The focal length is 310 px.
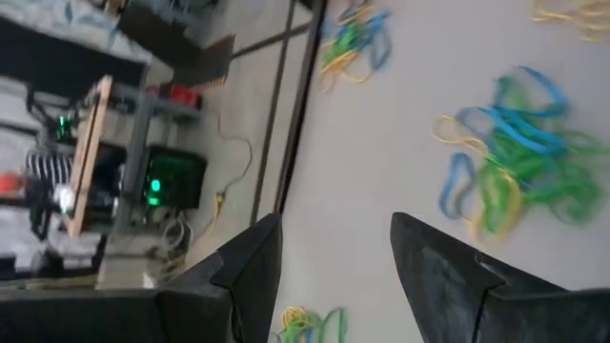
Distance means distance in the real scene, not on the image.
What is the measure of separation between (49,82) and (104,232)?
5.547ft

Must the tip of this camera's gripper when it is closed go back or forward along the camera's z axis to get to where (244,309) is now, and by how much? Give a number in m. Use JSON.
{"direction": "back", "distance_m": 0.044}

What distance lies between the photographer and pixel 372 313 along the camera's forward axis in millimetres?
402

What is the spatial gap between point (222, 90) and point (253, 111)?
620 millimetres

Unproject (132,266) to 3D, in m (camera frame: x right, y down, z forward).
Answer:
(-1.730, 0.905, 3.015)

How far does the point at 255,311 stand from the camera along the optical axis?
7.4 cm

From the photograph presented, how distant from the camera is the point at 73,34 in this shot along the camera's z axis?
3364mm

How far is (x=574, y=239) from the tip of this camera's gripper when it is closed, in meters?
0.283

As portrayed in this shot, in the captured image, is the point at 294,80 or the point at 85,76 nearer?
the point at 294,80

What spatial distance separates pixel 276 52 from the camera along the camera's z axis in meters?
2.197

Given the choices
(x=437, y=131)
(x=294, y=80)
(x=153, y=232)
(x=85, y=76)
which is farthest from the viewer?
(x=85, y=76)

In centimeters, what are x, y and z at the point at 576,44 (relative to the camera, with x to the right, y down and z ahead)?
(25.9, -12.6, 29.5)

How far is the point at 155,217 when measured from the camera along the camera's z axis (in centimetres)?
286.0

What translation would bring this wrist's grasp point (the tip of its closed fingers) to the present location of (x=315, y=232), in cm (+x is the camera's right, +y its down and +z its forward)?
(0.3, 7.5, 38.9)

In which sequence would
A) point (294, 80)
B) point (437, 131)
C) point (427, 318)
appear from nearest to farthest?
point (427, 318), point (437, 131), point (294, 80)

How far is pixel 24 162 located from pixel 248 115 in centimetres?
245.4

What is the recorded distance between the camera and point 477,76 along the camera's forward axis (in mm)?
357

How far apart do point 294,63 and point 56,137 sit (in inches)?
90.72

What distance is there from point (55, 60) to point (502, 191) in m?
3.874

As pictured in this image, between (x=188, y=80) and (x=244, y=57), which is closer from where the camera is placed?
(x=244, y=57)

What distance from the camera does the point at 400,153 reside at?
1.352ft

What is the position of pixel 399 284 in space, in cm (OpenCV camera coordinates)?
(11.4, 13.7, 38.2)

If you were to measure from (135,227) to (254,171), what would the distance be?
130.9 centimetres

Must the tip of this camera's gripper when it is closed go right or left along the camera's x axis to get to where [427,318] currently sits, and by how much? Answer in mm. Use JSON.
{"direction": "right", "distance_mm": 21}

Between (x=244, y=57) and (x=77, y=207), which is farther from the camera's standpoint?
(x=244, y=57)

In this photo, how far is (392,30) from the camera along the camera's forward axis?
457 millimetres

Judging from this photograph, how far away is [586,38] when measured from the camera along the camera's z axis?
0.951ft
